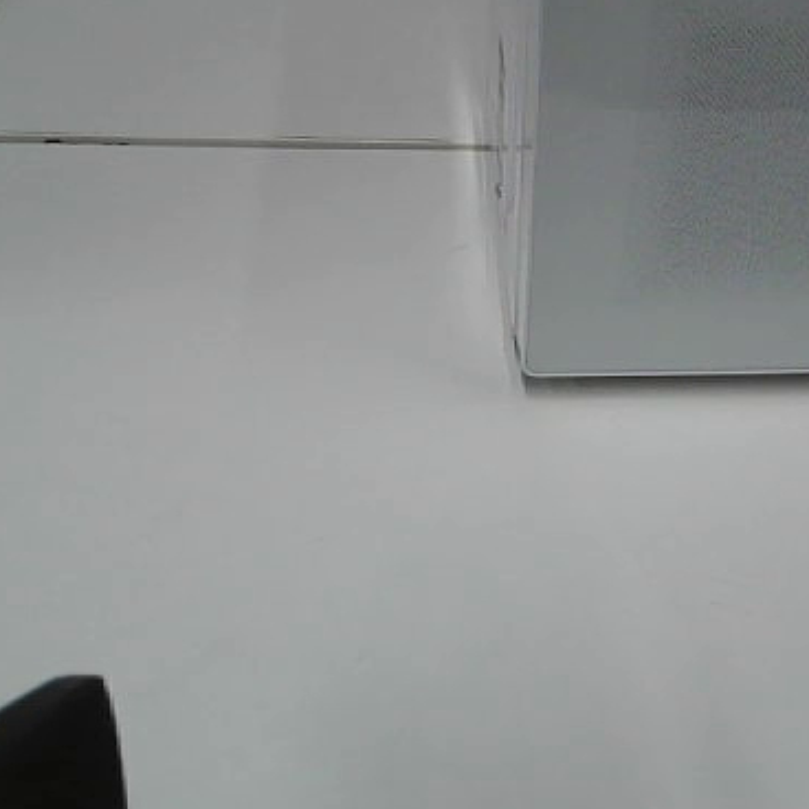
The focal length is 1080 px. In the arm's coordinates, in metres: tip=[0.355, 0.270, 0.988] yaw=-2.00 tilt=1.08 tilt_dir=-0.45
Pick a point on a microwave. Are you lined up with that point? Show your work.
Microwave: pixel (757, 181)
Going straight down, the gripper lands: below the picture
Offset right in the picture ≈ 0.091 m
Offset up in the picture ≈ 0.336 m
Picture right, in the arm's axes = (cos(yaw), sin(yaw)) = (cos(-2.00), sin(-2.00)) = (-0.416, -0.909)
Picture up, in the arm's axes = (-sin(yaw), cos(yaw)) = (0.909, -0.416)
Move = offset right × picture right + offset up × picture up = 0.091 × (-0.416, -0.909) + 0.336 × (0.909, -0.416) = (0.268, -0.222) m
Goal = tip + move = (0.355, 0.270) + (0.268, -0.222) = (0.623, 0.048) m
Distance to move = √(0.268² + (-0.222)²) = 0.348 m
Lined up (within 0.02 m)? 0.348 ≥ 0.02, so no
